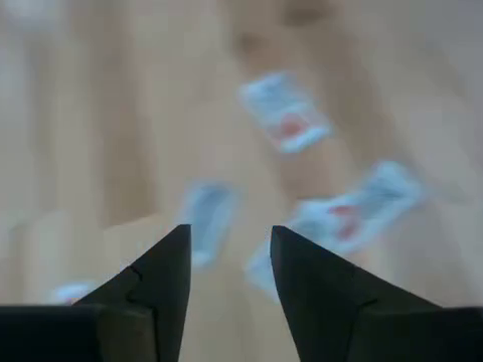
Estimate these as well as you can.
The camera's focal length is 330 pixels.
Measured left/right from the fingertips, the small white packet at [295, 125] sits 5.4 centimeters to the right.
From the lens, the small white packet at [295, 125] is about 22.7 centimeters away.
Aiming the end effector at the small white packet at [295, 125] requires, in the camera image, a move up.
